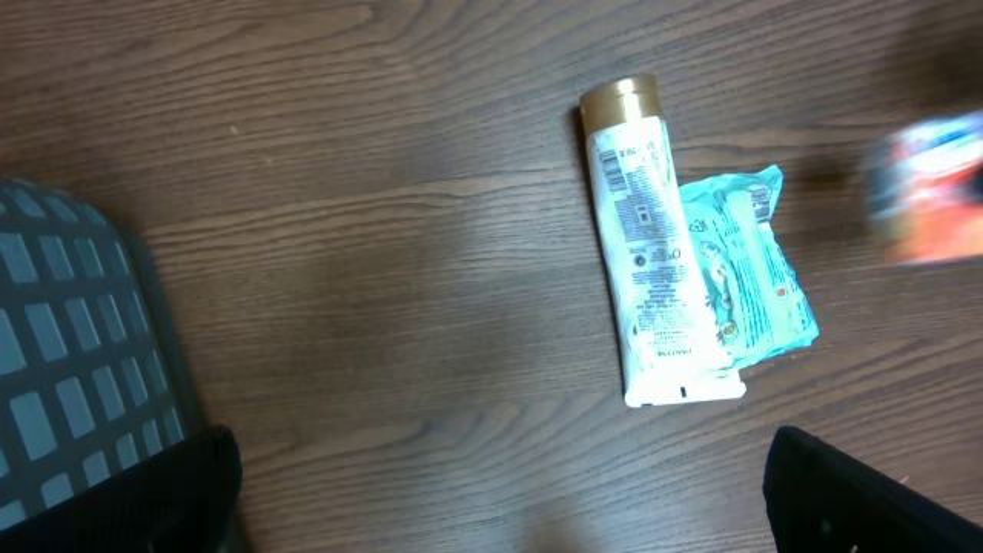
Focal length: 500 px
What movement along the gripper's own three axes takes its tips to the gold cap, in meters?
Should be 0.075 m right, 0.036 m up and 0.240 m forward.

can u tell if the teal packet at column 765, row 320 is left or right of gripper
Right, I think.

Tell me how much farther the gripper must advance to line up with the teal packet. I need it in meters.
Something like 0.205 m.

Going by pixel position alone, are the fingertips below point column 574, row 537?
No.

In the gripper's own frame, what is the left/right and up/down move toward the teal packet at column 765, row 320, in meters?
The alignment correction needed for the teal packet at column 765, row 320 in the gripper's own frame is 0.176 m right and 0.093 m down.

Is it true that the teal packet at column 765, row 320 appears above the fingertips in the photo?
Yes.

